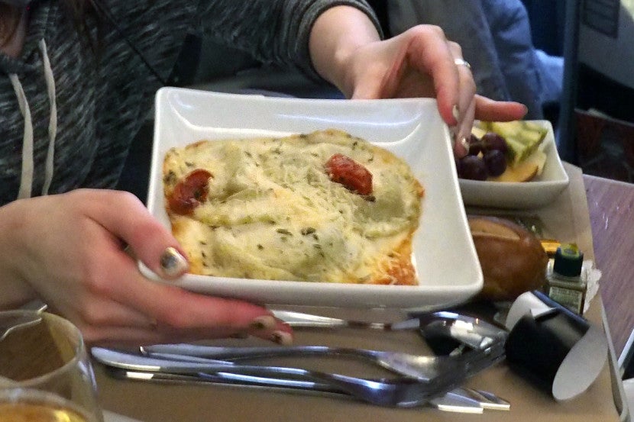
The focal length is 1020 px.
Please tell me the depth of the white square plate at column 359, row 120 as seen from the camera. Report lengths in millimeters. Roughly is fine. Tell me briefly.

Roughly 579 mm.

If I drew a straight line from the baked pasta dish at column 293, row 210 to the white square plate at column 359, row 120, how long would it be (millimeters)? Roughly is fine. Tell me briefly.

96 mm

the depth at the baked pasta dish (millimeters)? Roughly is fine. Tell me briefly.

The baked pasta dish sits about 506 mm away.

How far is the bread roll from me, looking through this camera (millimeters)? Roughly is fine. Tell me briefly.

567 mm from the camera.

